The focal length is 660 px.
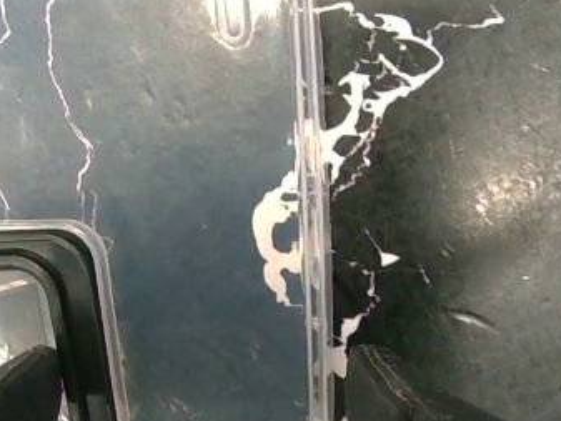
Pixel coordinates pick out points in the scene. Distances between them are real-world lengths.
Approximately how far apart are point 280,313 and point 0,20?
0.090 meters

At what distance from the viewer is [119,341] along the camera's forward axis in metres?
0.160

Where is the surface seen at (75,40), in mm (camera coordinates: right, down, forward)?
(-44, -36, 142)

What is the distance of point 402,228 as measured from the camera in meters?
0.146

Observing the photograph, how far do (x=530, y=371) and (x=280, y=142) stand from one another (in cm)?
7.8

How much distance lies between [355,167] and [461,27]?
0.034 metres

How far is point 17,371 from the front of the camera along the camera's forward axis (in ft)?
0.377

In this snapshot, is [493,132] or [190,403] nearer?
[493,132]

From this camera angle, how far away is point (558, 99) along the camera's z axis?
13.7cm

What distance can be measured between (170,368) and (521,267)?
8.6 cm

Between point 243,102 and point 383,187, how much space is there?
3.5cm

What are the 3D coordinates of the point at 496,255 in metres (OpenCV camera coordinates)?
(0.047, 0.010, 0.146)

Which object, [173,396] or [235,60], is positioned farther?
[173,396]

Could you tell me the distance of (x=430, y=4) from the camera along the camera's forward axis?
0.134 m

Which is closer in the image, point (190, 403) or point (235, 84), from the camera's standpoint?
point (235, 84)

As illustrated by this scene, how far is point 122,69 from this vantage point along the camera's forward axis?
0.143 metres

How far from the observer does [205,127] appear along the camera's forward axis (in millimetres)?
144

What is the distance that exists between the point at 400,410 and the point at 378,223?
53 mm

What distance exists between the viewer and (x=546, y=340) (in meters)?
0.150

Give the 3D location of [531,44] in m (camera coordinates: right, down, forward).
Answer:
(0.049, -0.032, 0.135)

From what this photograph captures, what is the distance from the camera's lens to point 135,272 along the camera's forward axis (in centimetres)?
15.5
